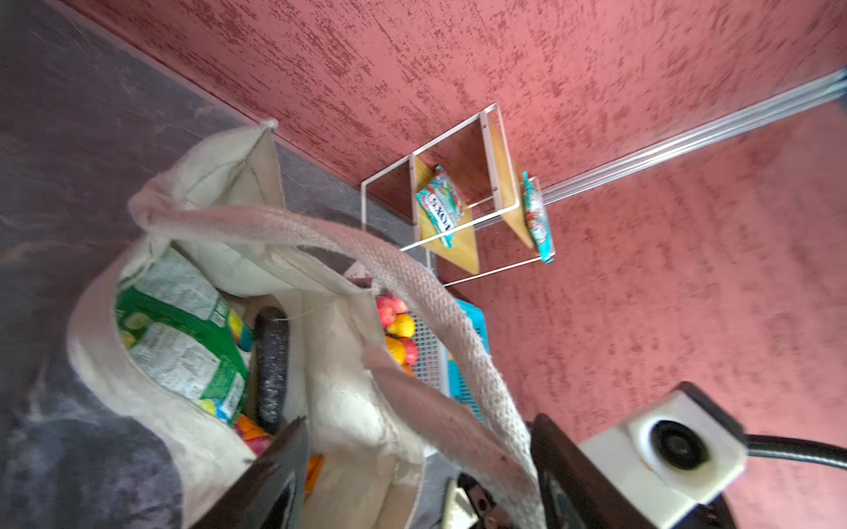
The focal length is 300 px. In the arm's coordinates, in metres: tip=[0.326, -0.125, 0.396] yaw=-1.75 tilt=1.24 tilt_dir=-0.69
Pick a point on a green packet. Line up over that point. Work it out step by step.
Green packet: pixel (183, 330)
Going straight down, the gripper lands at: (92, 442)
Gap right in the image: about 0.003 m
Gap up in the image: about 0.080 m
Image right, in the arm's axes = (cos(yaw), sin(yaw)) = (cos(-1.75), sin(-1.75)) = (-0.178, -0.984)
Image up, in the arm's axes = (-sin(yaw), cos(yaw)) = (0.984, -0.178)
Move = gap right * image right + gap up * image up = 0.003 * (-0.178, -0.984) + 0.080 * (0.984, -0.178) = (0.078, -0.017) m
Target = tip + move = (0.326, -0.125) + (0.078, -0.017) = (0.404, -0.142) m
Distance to move = sqrt(0.078^2 + (-0.017)^2) = 0.080 m
Already lined up (within 0.02 m)? 0.080 >= 0.02, so no
